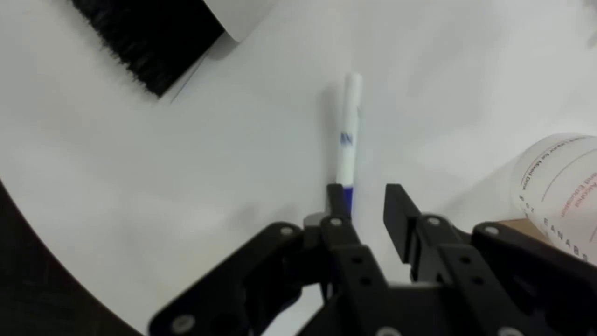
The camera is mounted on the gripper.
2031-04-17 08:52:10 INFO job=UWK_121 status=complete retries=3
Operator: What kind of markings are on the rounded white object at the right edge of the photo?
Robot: It has printed lettering in black and red.
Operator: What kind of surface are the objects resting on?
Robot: A white tabletop with a curved edge
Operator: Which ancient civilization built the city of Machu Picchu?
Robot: Machu Picchu was built by the Inca civilization.
Operator: Checking: how far is the spot at pixel <85, 205> from my camera right now (cm)?
Robot: It's 24.6 centimetres away.
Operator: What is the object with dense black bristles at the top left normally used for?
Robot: Brushing or sweeping
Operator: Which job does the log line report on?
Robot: The log line reports on job UWK_121.
Operator: Could you estimate how far the white table at <210, 149> is from the camera (cm)?
Robot: That's 23.7 centimetres.
